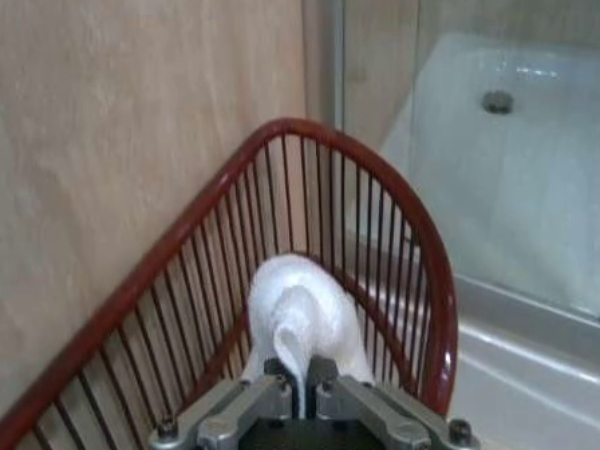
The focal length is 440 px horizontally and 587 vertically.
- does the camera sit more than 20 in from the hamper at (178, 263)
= no
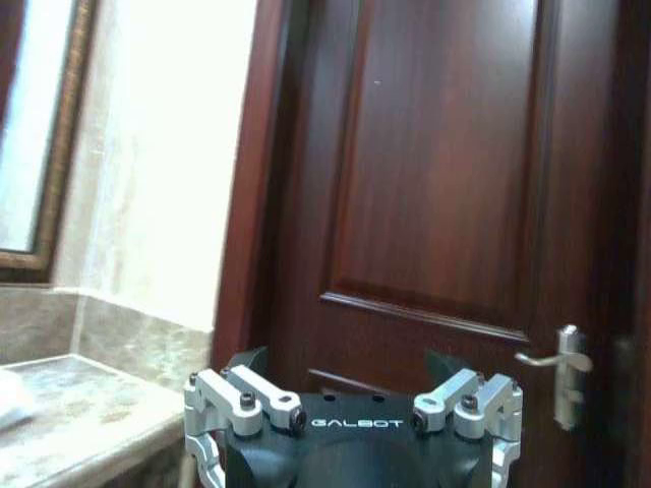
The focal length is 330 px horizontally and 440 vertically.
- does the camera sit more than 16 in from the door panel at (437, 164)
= yes
